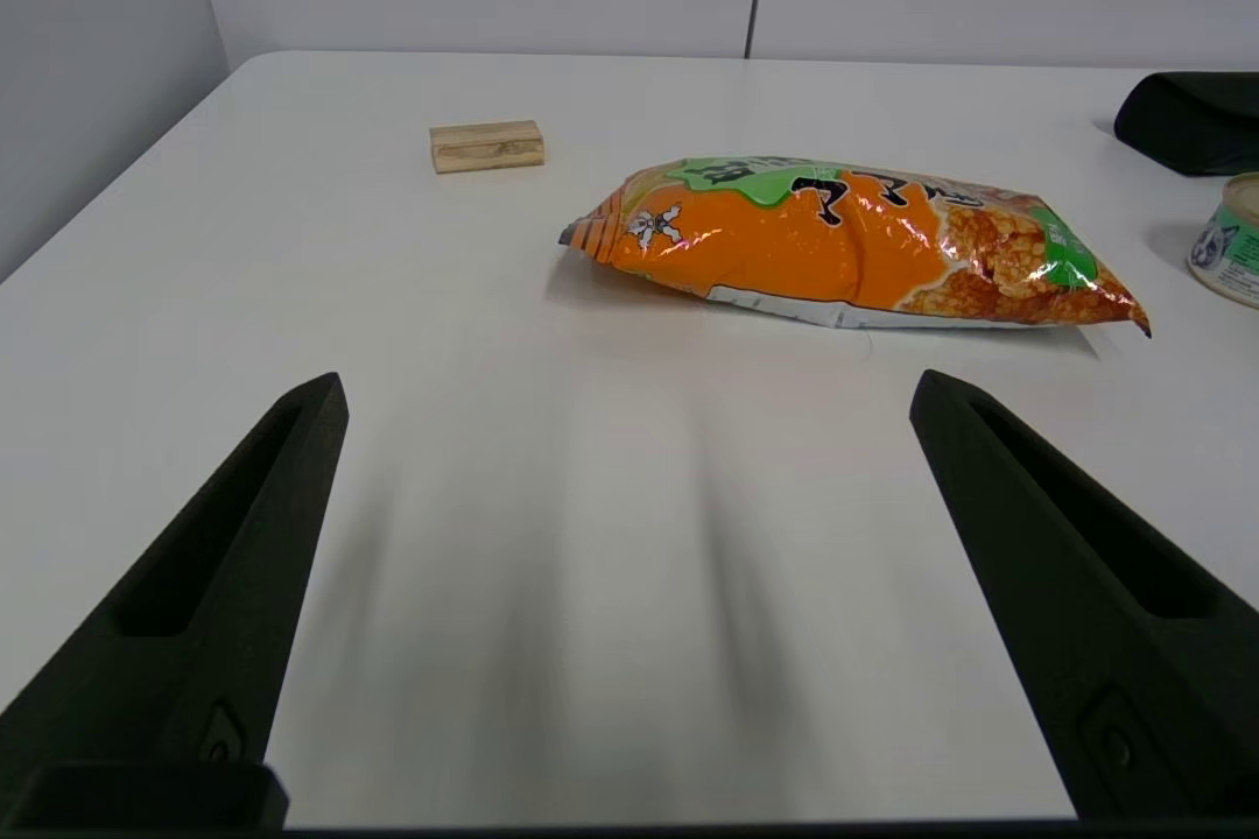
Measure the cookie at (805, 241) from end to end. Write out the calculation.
Physical span ≈ 20.3 cm
Opposite edges: (587, 213), (1123, 282)
Apparent span = sqrt((1123 - 587)^2 + (282 - 213)^2) = 540 px
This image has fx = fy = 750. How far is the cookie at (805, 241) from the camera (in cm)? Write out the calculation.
Depth = focal length * physical span / apparent span = 750 * 20.3 / 540 = 28.2 cm
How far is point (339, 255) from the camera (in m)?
0.350
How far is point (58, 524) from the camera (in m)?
0.227
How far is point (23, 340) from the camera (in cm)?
29.9
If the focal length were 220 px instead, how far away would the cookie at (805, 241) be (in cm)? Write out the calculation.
Depth = focal length * physical span / apparent span = 220 * 20.3 / 540 = 8.3 cm
